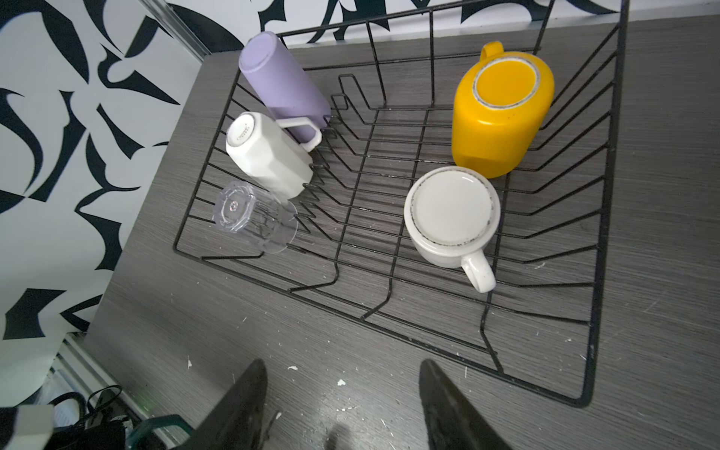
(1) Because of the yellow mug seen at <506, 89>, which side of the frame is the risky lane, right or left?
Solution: Right.
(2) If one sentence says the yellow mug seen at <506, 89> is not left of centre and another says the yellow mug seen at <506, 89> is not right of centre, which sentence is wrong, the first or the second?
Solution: The second.
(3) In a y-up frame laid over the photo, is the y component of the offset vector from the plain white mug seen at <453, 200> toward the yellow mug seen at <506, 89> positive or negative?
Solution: Positive.
